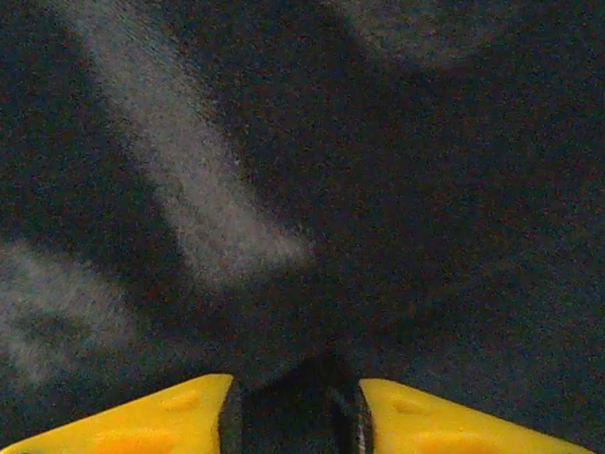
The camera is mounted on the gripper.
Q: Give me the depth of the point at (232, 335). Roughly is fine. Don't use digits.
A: Four inches.
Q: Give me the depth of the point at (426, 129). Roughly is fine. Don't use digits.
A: Four inches.
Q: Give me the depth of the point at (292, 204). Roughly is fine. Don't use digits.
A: Four inches.
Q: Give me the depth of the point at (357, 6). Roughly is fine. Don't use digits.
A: Three inches.
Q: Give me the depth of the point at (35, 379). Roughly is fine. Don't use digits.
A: Four inches.
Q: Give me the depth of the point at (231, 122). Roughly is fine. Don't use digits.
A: Four inches.
